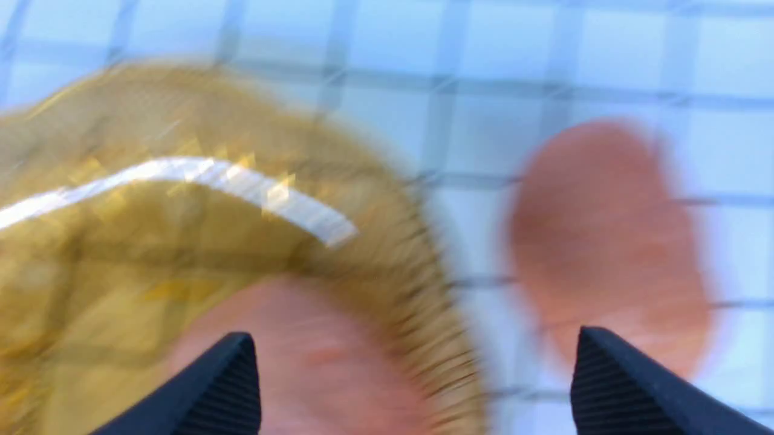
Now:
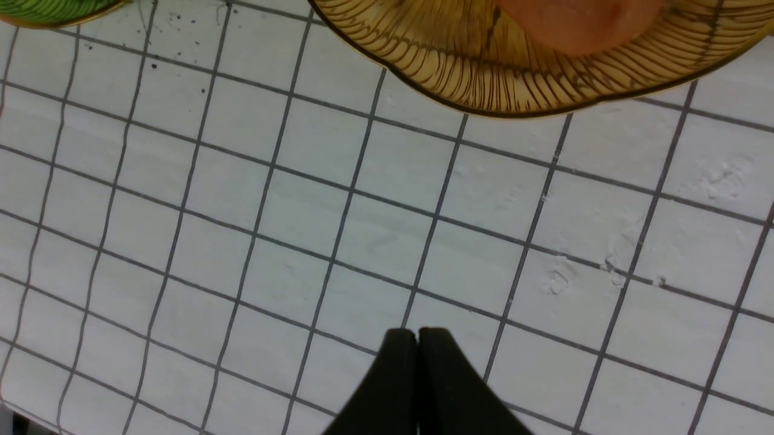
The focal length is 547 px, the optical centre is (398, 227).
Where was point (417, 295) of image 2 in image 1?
out of view
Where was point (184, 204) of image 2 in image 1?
out of view
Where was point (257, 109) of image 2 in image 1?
out of view
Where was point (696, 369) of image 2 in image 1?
out of view
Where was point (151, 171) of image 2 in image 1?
out of view
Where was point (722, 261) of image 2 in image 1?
out of view
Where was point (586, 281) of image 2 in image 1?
out of view
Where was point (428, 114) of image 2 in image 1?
out of view
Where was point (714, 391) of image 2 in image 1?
out of view
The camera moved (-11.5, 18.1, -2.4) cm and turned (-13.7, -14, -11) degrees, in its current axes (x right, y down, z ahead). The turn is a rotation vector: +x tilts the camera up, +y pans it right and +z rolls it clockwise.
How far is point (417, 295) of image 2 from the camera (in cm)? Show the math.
Same point in image 1: out of view, so can't triangulate
Depth ≈ 28.8 cm
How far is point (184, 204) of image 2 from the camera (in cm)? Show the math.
Same point in image 1: out of view, so can't triangulate
Depth ≈ 32.2 cm
